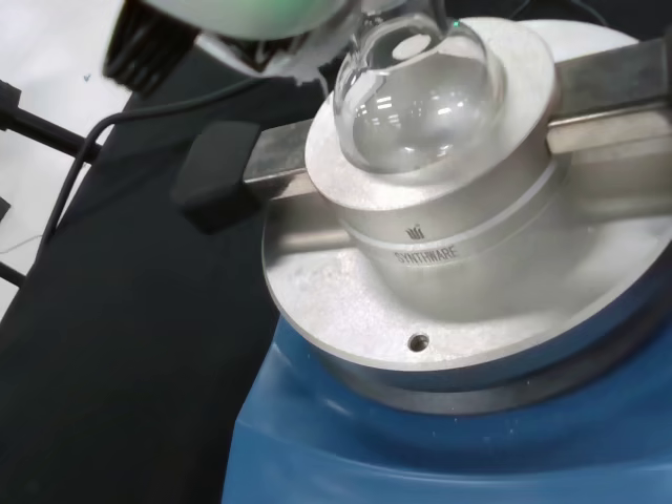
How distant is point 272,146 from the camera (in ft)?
0.744

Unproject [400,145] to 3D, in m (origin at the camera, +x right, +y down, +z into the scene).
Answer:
(0.017, -0.030, 0.178)

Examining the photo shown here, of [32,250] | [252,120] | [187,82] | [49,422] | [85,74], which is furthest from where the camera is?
[85,74]

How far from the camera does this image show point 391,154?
180 mm

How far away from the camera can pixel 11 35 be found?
11.670 ft

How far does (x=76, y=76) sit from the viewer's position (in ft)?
9.264

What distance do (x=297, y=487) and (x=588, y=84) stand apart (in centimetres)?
14.6

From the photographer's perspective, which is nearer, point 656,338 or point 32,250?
point 656,338

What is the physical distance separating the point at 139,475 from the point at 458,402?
196 mm

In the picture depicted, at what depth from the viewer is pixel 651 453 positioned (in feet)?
0.537

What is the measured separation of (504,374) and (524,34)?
98mm

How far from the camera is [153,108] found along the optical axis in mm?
526

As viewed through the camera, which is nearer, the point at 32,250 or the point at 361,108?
the point at 361,108

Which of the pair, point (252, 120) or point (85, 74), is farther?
point (85, 74)

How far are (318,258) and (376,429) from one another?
59mm

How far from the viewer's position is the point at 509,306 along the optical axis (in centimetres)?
17.1

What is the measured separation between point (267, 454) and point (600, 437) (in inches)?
4.11

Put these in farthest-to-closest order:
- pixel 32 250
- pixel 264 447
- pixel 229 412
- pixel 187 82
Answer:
pixel 32 250 → pixel 187 82 → pixel 229 412 → pixel 264 447

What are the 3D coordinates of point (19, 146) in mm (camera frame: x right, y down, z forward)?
(-1410, -471, 2860)

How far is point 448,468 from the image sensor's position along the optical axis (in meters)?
0.184

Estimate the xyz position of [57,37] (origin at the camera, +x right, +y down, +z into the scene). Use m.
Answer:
(-1.397, -1.073, 3.213)

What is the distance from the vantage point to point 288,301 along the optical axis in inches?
8.26
